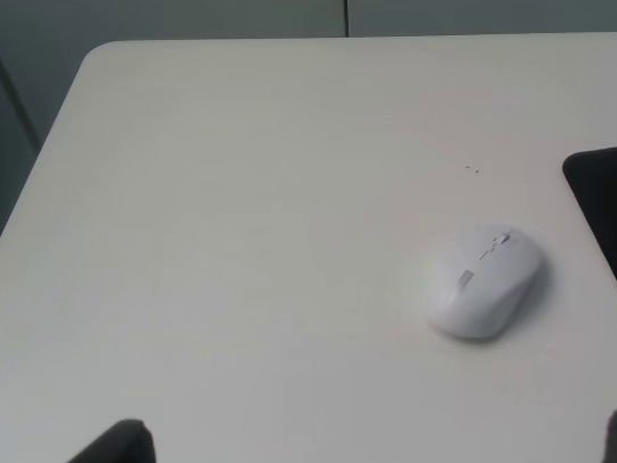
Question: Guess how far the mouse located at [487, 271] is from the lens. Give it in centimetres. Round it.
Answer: 47 cm

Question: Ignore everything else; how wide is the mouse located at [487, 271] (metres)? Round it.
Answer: 0.06 m

